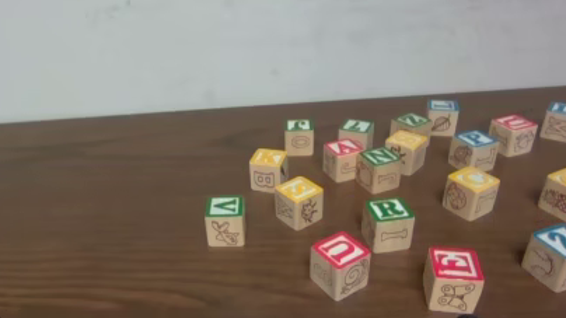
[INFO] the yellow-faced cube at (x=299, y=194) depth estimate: 0.38 m
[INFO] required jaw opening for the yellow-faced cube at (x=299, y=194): 0.04 m
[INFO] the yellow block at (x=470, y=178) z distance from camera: 0.37 m
